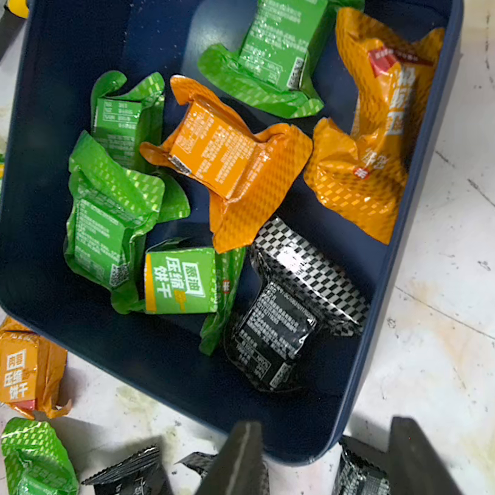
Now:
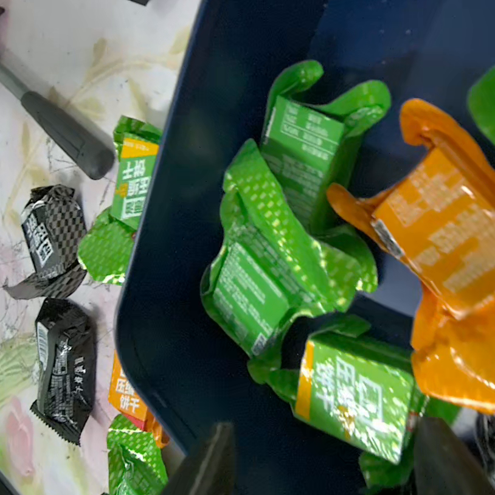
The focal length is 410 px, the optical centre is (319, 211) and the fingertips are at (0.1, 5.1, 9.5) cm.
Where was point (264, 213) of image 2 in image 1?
[99, 174]
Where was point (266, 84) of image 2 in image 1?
[88, 94]
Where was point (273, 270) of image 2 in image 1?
[111, 211]
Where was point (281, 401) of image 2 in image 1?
[138, 313]
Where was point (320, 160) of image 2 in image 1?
[130, 130]
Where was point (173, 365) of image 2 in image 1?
[45, 305]
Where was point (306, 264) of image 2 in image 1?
[132, 197]
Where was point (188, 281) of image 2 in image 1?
[54, 253]
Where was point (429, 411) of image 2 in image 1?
[229, 272]
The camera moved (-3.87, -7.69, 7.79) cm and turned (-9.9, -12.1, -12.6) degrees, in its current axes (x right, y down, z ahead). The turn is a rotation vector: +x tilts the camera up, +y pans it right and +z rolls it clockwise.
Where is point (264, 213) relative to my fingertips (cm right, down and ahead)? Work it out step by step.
Match in image 1: (99, 174)
Lens distortion: small
Without the rotation = (99, 174) rotated by (9.9, 12.1, 12.6) degrees = (214, 71)
Parallax in y = 71 - 213 = -142 px
Pixels from centre = 71 - 211 = -140 px
Depth = (focal length * move down - pixels from centre * move ahead) / parallax = (410 * (-7.69) - (-140) * 7.79) / (-142) = (-3152.9 - (-1090.6)) / (-142) = -2062.3 / (-142) = 14.5 cm
Right of the camera = (x - centre x) * depth / focal length = (264 - 319) * 14.5 / 410 = -1.9 cm
Down from the camera = (y - centre y) * depth / focal length = (213 - 211) * 14.5 / 410 = 0.1 cm
From the fingertips = (right, down, depth) - fingertips = (-1.9, 0.1, 14.5) - (0.1, 5.1, 9.5) = (-2.0, -5.0, 5.0) cm
Would the fingertips close on that exact spot? no
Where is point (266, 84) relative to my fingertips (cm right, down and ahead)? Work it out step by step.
Match in image 1: (88, 94)
Lens distortion: small
Without the rotation = (88, 94) rotated by (9.9, 12.1, 12.6) degrees = (216, -12)
Parallax in y = -12 - 84 = -96 px
Pixels from centre = -12 - 211 = -223 px
Depth = (focal length * move down - pixels from centre * move ahead) / parallax = (410 * (-7.69) - (-223) * 7.79) / (-96) = (-3152.9 - (-1737.17)) / (-96) = -1415.73 / (-96) = 14.7 cm
Right of the camera: about -1.9 cm
Down from the camera: about -4.2 cm
From the fingertips = (right, down, depth) - fingertips = (-1.9, -4.2, 14.7) - (0.1, 5.1, 9.5) = (-2.0, -9.3, 5.2) cm
Would the fingertips close on that exact spot? no
